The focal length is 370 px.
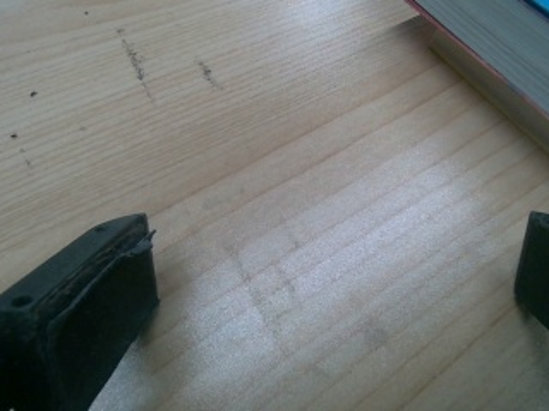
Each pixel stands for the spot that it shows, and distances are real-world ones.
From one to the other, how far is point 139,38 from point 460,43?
113 millimetres

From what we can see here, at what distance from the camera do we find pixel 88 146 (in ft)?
0.400

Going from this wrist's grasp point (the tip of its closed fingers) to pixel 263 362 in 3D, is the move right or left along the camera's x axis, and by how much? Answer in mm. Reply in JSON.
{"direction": "left", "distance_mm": 19}

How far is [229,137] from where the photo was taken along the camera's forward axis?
0.395 ft

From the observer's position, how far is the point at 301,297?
0.096 meters

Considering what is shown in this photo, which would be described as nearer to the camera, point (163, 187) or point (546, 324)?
point (546, 324)

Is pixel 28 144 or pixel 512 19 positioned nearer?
pixel 512 19

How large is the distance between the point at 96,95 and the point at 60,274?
3.48 inches

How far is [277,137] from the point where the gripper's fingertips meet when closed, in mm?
33

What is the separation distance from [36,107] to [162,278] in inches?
3.11

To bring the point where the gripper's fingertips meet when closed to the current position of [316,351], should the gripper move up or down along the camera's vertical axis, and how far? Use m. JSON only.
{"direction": "down", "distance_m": 0.028}

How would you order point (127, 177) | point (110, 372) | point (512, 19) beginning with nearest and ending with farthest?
point (110, 372), point (512, 19), point (127, 177)

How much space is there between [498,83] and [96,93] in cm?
13.4

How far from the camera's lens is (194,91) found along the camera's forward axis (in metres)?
0.130

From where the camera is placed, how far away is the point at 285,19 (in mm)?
144

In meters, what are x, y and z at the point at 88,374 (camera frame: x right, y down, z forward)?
(-0.032, 0.029, 0.065)

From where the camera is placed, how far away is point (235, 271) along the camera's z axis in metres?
0.101

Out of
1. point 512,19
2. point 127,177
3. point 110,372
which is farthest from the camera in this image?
point 127,177

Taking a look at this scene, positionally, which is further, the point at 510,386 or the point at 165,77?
the point at 165,77

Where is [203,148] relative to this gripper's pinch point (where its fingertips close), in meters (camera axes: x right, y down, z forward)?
(-0.038, -0.026, 0.006)

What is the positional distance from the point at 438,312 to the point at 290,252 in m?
0.041

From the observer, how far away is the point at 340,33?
0.455 ft

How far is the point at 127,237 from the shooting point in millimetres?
78

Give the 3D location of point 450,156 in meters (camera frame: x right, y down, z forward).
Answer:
(0.055, -0.015, 0.112)

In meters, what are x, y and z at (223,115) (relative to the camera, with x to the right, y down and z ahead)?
(-0.017, -0.030, 0.124)

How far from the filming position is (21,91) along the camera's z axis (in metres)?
0.134

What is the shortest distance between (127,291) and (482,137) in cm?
11.0
